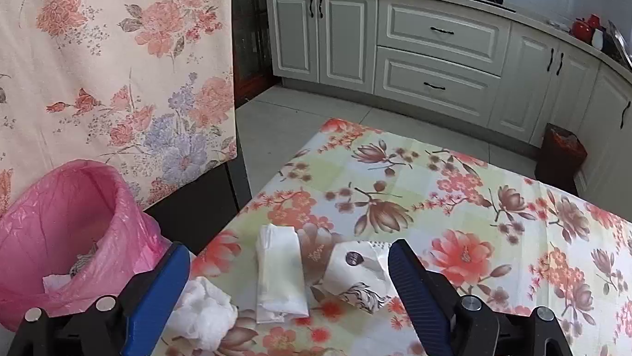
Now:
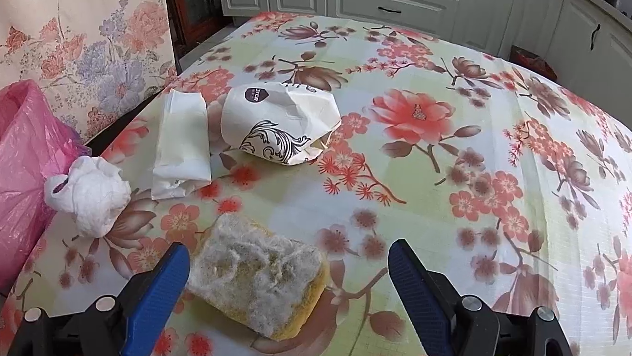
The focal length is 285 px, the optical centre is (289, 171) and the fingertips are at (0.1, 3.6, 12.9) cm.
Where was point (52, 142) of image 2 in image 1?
[141, 240]
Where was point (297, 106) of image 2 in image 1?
[384, 271]
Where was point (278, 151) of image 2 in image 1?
[367, 307]
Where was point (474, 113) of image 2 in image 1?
[509, 251]
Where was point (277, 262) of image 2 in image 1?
out of view
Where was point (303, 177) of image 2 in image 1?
[376, 315]
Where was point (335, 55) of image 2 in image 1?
[403, 187]
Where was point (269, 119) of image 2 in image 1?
[363, 282]
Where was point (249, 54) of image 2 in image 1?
[327, 176]
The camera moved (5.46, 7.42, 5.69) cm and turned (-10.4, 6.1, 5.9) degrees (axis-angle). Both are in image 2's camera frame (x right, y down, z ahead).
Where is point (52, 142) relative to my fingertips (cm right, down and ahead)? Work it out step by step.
Match in image 1: (141, 240)
Lens distortion: too large to triangulate
Depth by eye ≈ 21.4 cm
Right of the camera ≈ -24.2 cm
Down from the camera ≈ -2.9 cm
Offset = (right, down, depth) − fingertips = (-24.2, -2.9, 21.4) − (0.1, 3.6, 12.9) = (-24.3, -6.5, 8.5) cm
Between the fingers? no
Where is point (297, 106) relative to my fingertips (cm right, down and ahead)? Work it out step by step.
Match in image 1: (384, 271)
Lens distortion: too large to triangulate
Depth by eye ≈ 17.2 cm
Right of the camera = (x − centre x) × depth ÷ focal length = (297 − 289) × 17.2 ÷ 285 = 0.5 cm
Down from the camera = (y − centre y) × depth ÷ focal length = (106 − 171) × 17.2 ÷ 285 = -3.9 cm
Offset = (right, down, depth) − fingertips = (0.5, -3.9, 17.2) − (0.1, 3.6, 12.9) = (0.4, -7.5, 4.3) cm
Between the fingers? no
